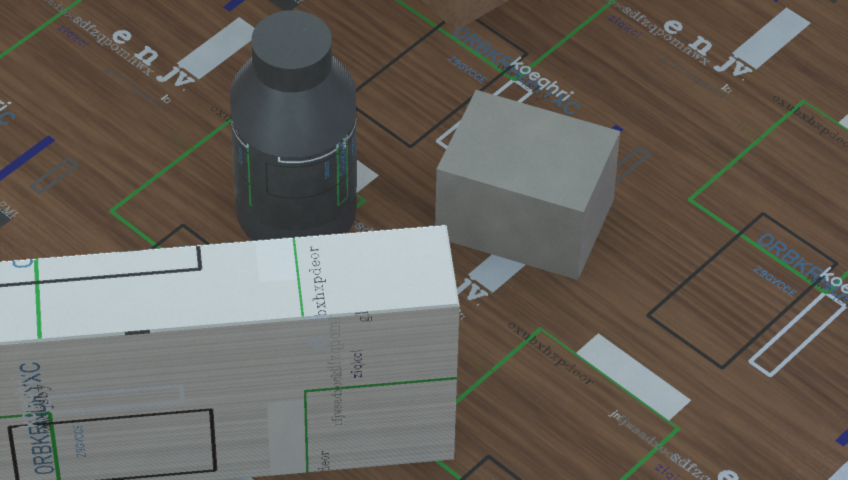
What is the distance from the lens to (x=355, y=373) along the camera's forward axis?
1093mm

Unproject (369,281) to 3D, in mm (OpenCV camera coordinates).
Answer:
(-19, 15, 1076)

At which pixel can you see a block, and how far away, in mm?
[526,184], 1174 mm

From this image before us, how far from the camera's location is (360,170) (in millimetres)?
1232

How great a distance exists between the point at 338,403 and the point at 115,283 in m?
0.09

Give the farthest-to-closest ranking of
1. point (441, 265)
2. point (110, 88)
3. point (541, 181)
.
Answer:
point (110, 88) → point (541, 181) → point (441, 265)

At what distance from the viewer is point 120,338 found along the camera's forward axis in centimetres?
106.2

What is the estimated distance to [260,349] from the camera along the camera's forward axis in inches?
42.36

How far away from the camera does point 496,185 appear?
117.4 centimetres

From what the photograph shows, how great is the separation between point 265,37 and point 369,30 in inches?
5.60

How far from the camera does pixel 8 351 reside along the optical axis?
106.0cm

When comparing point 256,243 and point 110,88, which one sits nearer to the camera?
point 256,243

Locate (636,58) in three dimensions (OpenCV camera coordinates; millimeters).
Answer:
(88, -75, 1273)

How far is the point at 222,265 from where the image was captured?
3.542ft

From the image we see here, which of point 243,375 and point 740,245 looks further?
point 740,245

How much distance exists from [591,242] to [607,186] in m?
0.02

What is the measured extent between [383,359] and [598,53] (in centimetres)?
23.8

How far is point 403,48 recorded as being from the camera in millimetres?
1275
